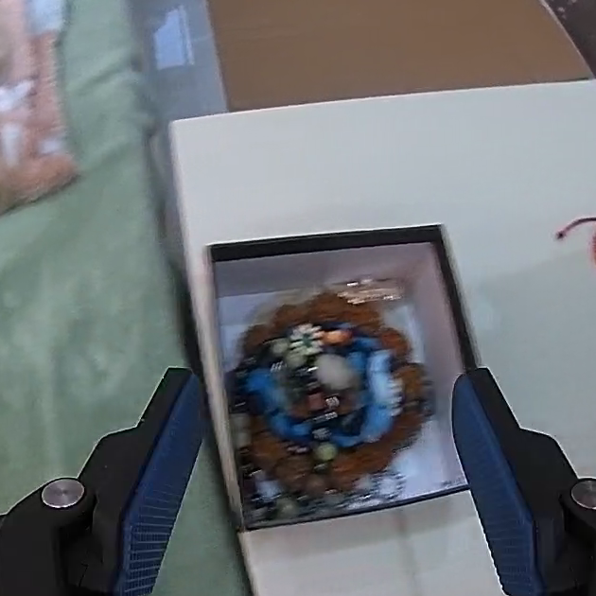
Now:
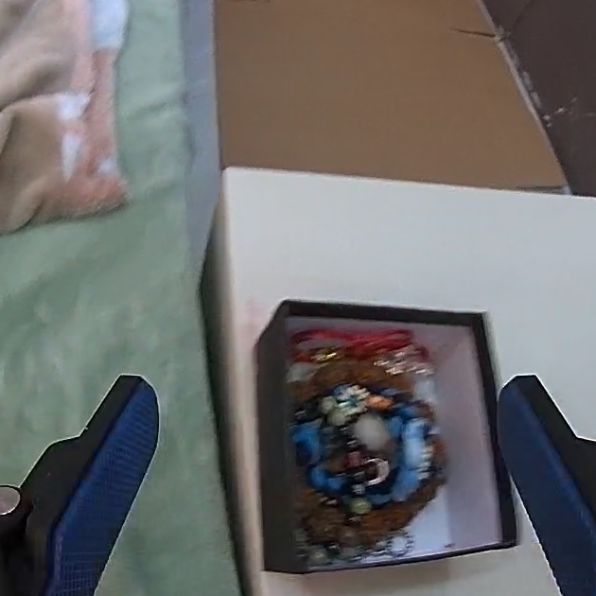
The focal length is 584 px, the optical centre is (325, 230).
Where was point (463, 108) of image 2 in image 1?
[472, 14]
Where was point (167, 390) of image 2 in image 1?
[134, 353]
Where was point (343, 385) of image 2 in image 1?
[297, 324]
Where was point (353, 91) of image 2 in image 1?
[355, 17]
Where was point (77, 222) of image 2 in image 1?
[34, 205]
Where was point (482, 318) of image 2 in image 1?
[439, 231]
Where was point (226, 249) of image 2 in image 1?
[179, 202]
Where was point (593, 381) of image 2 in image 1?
out of view
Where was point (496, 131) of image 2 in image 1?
[510, 31]
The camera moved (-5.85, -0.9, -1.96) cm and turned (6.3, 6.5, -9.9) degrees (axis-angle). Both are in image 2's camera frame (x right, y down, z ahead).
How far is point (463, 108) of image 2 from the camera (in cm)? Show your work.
Same point in image 1: (472, 14)
Lens distortion: too large to triangulate
Depth ≈ 114.9 cm
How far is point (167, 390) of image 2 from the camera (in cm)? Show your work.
Same point in image 1: (134, 353)
Lens distortion: too large to triangulate
Depth ≈ 27.5 cm
